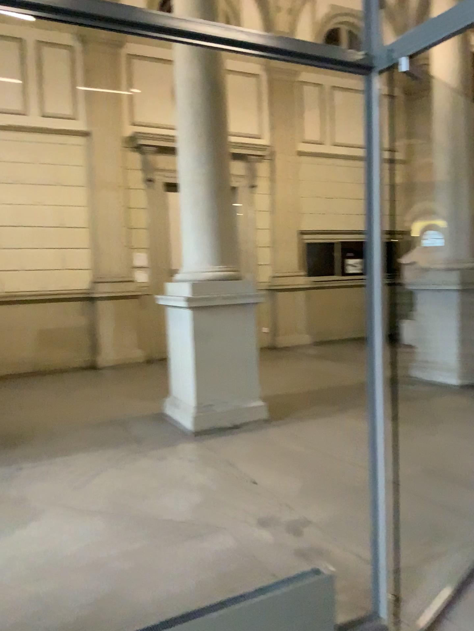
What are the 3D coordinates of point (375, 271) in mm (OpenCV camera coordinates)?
(531, -165, 2031)

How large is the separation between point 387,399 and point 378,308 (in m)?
0.38

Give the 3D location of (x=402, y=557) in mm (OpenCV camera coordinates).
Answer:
(854, 1267, 2730)

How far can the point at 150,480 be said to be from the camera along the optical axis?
3902mm

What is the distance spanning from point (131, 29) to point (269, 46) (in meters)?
0.50

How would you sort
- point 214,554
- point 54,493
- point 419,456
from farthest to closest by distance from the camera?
point 419,456 → point 54,493 → point 214,554

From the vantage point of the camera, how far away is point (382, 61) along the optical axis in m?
2.01

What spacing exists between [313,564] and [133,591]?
0.91m

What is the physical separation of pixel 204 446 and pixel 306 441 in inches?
35.2

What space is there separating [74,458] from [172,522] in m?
1.50

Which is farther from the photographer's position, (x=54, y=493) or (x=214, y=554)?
(x=54, y=493)

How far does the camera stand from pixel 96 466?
13.8 feet

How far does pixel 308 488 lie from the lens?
3.66m

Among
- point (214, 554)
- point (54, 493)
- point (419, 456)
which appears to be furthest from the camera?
point (419, 456)

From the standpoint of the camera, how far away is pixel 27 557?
2891 millimetres

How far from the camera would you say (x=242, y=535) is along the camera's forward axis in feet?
10.0

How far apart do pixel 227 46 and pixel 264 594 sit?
74.9 inches

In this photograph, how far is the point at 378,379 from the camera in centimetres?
216

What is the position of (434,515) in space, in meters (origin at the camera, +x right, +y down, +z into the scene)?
(1.20, 1.23, 3.20)

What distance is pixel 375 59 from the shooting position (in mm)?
2031

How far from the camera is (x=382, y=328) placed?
2109 mm
